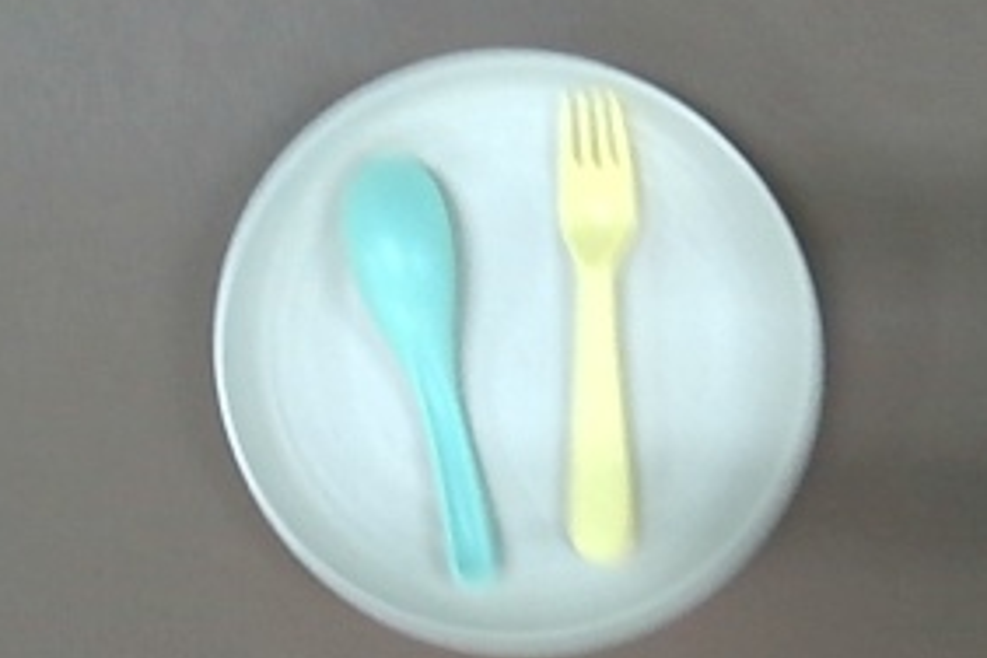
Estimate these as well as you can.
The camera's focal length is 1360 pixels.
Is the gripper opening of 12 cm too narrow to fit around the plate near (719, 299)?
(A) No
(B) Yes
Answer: B
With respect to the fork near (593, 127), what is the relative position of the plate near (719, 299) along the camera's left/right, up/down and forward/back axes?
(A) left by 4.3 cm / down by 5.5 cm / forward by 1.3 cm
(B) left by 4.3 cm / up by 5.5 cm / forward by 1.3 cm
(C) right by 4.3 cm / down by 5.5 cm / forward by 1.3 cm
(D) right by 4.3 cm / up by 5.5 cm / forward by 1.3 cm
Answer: C
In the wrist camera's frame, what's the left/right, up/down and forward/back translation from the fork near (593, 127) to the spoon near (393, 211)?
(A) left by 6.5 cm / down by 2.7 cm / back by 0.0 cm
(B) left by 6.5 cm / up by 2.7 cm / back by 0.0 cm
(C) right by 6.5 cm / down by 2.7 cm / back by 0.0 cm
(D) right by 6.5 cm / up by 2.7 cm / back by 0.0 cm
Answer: A
